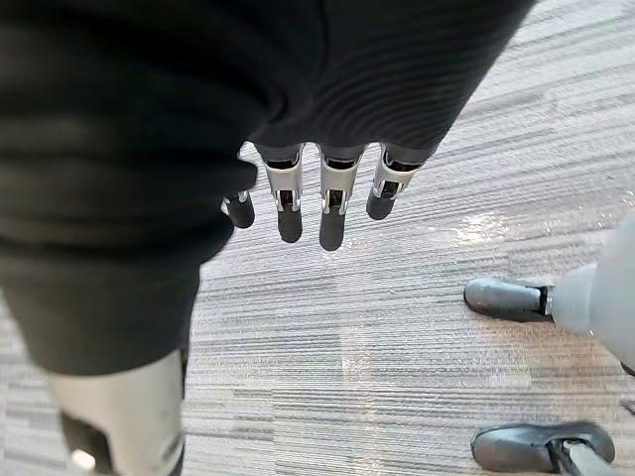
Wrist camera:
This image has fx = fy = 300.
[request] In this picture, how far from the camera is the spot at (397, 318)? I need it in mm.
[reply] 560
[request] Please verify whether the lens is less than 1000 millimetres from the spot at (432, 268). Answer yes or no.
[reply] Yes.
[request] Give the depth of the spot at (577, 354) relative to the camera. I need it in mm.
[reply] 457
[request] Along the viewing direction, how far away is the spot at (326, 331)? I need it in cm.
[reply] 60.5
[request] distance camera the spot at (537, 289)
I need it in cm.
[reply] 48.2
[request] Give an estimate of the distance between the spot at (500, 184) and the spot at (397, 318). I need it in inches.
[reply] 11.9
